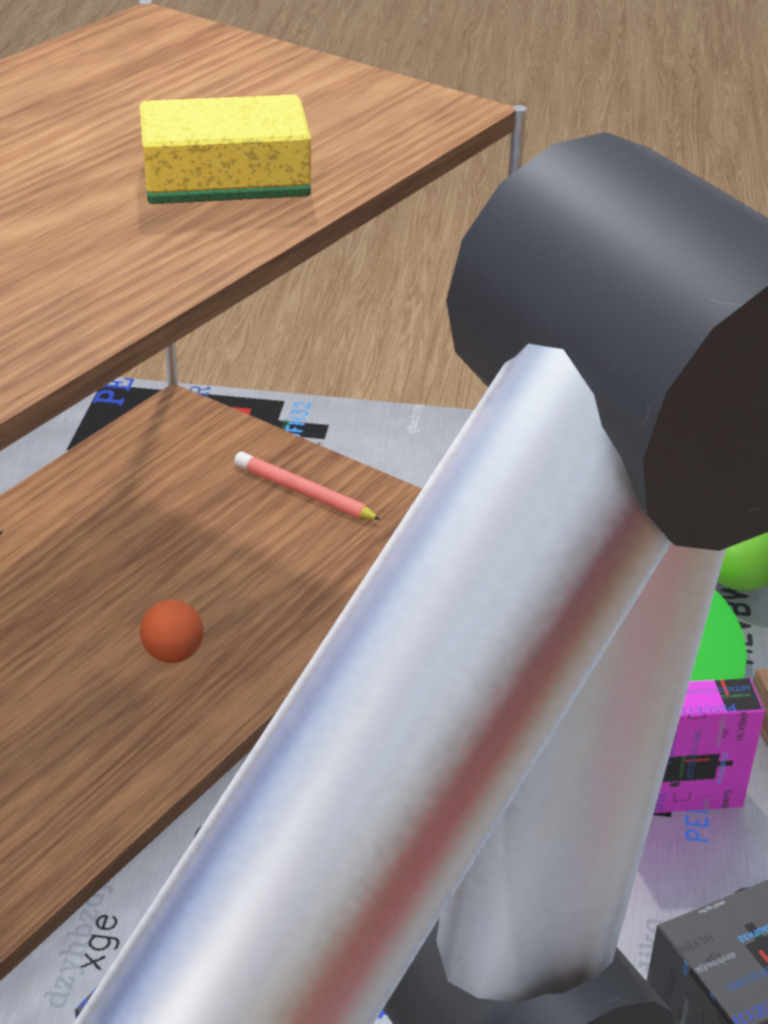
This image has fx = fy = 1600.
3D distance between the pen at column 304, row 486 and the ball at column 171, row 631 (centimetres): 20
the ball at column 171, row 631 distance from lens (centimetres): 99
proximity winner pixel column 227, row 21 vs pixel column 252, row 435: pixel column 252, row 435
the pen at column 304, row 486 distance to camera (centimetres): 115
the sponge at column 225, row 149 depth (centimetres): 83
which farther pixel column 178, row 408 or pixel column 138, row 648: pixel column 178, row 408
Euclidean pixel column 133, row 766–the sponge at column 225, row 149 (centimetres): 36
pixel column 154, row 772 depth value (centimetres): 94
